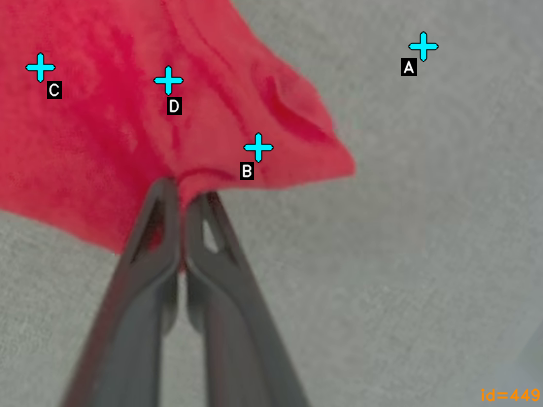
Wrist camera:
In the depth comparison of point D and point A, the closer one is point D.
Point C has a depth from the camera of 15.9 cm.
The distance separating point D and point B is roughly 4.0 cm.
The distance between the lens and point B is 17.1 cm.
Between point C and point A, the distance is 16.2 cm.
